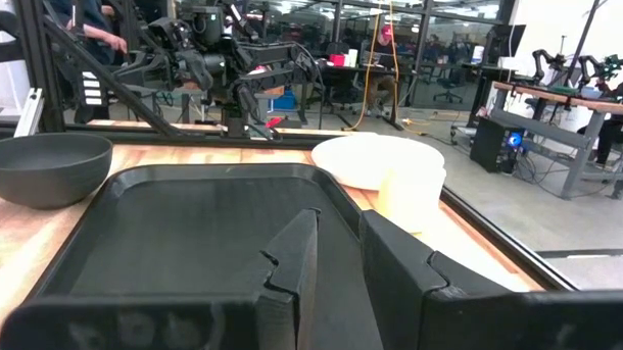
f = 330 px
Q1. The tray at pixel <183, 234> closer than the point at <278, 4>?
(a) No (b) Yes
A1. (b)

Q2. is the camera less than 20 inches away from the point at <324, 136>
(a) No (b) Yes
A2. (a)

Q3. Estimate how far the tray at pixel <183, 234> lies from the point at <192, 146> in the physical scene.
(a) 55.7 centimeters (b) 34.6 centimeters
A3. (b)

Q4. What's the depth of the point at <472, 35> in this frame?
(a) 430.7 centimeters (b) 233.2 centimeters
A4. (a)

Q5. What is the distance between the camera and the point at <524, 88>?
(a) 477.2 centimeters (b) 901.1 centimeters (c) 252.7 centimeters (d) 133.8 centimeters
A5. (c)

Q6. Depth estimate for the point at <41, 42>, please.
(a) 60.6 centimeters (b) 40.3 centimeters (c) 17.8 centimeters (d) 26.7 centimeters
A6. (a)

